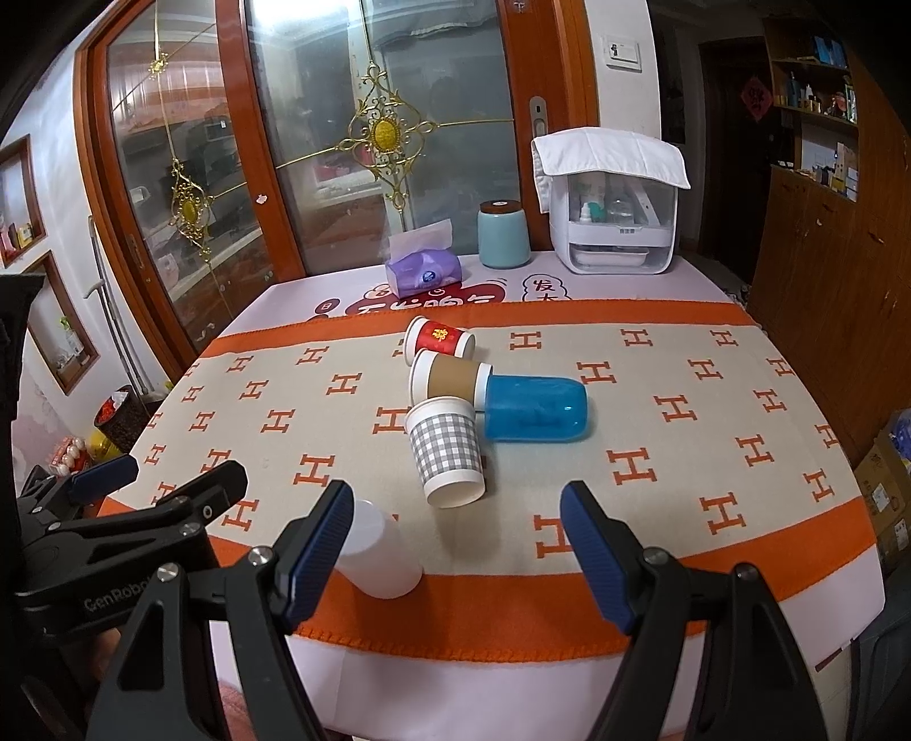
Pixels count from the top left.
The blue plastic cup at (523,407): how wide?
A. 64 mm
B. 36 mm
A. 64 mm
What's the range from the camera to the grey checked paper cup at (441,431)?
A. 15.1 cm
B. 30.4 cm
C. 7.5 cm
B. 30.4 cm
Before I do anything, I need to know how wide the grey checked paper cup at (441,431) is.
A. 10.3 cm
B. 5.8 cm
B. 5.8 cm
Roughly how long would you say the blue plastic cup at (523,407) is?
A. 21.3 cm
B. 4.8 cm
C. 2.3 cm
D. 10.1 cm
D. 10.1 cm
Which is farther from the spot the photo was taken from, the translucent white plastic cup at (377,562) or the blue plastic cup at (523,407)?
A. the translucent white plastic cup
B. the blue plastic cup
B. the blue plastic cup
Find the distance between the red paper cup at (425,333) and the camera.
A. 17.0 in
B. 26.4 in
A. 17.0 in
